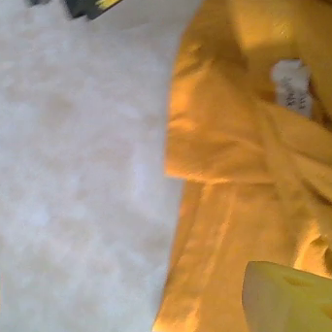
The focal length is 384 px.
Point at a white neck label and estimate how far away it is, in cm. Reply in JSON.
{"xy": [293, 87], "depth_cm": 20.0}
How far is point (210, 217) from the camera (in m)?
0.237
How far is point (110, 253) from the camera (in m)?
0.275
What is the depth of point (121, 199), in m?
0.272
